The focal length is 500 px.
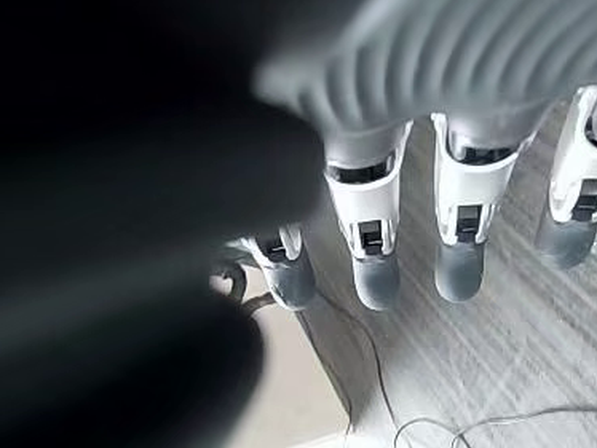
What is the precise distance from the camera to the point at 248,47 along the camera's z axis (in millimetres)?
61

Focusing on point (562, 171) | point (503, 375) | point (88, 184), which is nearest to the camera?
point (88, 184)

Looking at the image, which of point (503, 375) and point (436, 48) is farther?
point (503, 375)

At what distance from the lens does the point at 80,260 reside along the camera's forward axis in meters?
0.058

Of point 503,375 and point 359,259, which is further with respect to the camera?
point 503,375

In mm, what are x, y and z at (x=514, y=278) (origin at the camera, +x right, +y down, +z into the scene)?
(390, 97, 879)

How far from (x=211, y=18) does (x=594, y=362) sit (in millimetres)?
854

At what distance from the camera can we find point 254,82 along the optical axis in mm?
65

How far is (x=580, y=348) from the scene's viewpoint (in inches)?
29.77

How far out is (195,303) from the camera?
0.070 m

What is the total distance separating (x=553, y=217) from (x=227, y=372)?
0.352ft

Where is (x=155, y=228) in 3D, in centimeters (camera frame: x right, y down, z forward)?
(-1.7, 0.1, 6.3)

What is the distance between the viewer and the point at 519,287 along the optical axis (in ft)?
2.851

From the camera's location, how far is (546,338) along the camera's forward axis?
0.809m

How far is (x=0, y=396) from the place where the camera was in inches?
2.18

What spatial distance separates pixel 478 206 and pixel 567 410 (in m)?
0.798

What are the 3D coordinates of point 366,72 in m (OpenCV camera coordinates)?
(0.009, -0.019, 0.066)

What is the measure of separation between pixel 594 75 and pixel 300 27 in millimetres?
41

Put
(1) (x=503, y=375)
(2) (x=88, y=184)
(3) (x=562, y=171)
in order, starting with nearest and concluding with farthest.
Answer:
(2) (x=88, y=184), (3) (x=562, y=171), (1) (x=503, y=375)

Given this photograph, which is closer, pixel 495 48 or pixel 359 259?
pixel 495 48

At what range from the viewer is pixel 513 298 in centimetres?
87.7

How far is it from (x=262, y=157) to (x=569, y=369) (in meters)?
0.862

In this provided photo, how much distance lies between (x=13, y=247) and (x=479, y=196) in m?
0.104
